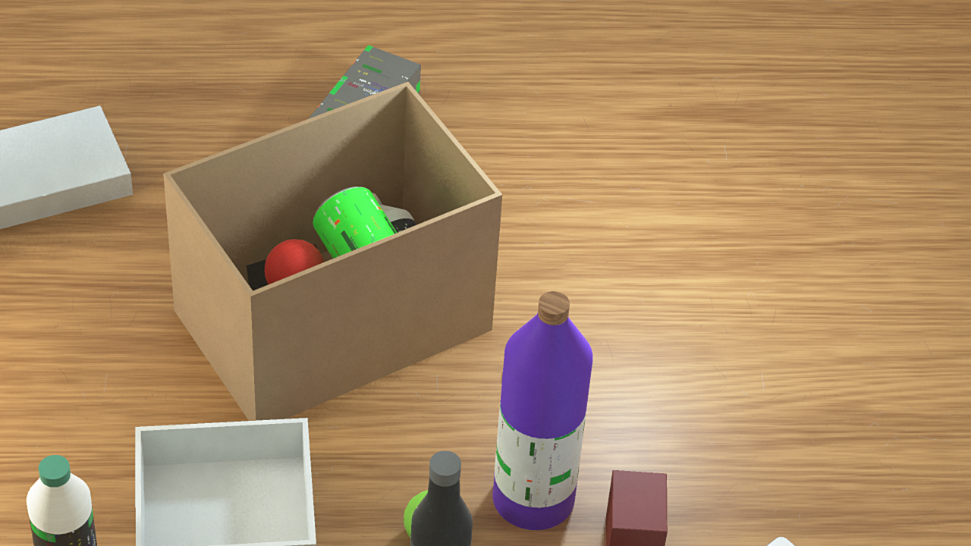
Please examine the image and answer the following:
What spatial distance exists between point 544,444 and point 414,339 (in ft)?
0.917

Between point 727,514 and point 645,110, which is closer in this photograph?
point 727,514

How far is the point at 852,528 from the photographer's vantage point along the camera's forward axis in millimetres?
2429

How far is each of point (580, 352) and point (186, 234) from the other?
1.545 feet

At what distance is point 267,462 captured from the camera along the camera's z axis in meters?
2.447

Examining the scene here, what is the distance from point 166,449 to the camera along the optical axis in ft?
7.939

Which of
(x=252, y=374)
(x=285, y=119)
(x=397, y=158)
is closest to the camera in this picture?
(x=252, y=374)

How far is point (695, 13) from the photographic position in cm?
297.9

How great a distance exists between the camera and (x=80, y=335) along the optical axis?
8.394ft

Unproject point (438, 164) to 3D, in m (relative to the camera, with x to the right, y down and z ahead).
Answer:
(-0.052, -0.120, 2.539)

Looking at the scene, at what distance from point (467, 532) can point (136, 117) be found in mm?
829

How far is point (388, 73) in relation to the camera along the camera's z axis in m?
2.769

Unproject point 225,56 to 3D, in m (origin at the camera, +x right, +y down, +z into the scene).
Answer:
(-0.327, -0.273, 2.880)

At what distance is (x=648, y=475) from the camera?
2368mm

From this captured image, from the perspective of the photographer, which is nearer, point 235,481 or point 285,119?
point 235,481

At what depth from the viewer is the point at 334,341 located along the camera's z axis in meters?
2.445

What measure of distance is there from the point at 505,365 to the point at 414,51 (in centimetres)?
75.0
